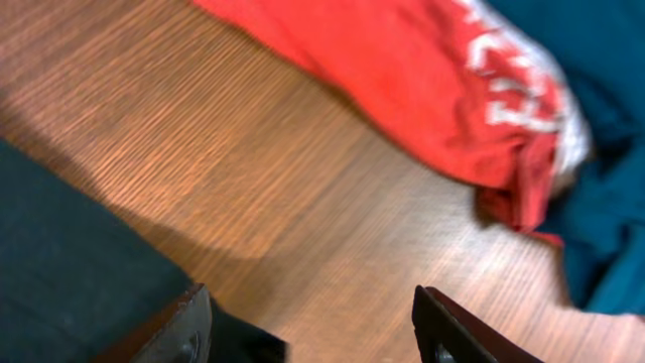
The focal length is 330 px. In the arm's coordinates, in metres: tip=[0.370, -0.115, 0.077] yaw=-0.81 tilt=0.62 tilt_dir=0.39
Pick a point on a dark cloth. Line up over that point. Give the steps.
Dark cloth: at (88, 281)
Where the gripper would land: (279, 266)
Error right in the picture: about -0.088 m
Error up in the picture: about -0.006 m
Picture right, in the arm's axes = (cos(yaw), sin(yaw)) = (cos(-0.81), sin(-0.81)) = (0.689, -0.724)
Picture up, in the arm's axes = (-sin(yaw), cos(yaw)) = (0.724, 0.689)
Move = error right * picture right + error up * picture up = -0.088 * (0.689, -0.724) + (-0.006) * (0.724, 0.689) = (-0.065, 0.060) m
Target = tip + move = (0.370, -0.115) + (-0.065, 0.060) = (0.305, -0.055) m
Length of the move = sqrt((-0.065)^2 + 0.060^2) = 0.088 m
Lined up before the move (within 0.02 m)? 0.088 >= 0.02, so no
